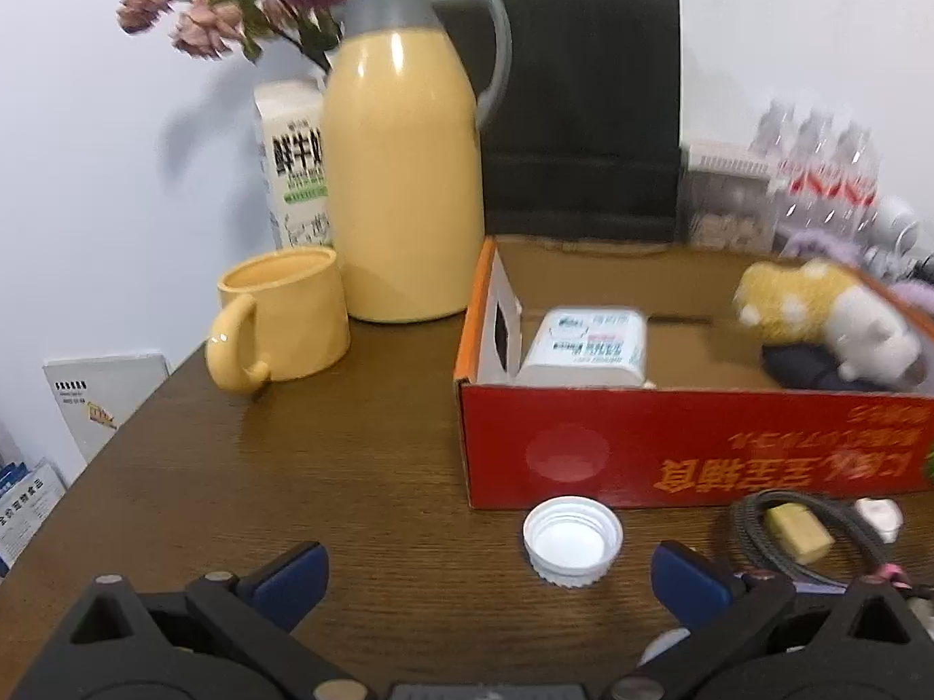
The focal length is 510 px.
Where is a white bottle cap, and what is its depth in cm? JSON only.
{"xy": [572, 541], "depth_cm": 19.9}
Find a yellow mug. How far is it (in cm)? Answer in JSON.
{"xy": [282, 320], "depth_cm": 32.2}
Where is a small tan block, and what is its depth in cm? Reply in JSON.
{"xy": [799, 534], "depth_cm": 19.5}
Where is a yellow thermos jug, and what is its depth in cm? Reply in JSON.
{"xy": [401, 171], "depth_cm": 34.9}
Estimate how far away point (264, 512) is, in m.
0.24
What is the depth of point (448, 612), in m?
0.19
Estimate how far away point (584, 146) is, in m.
0.46
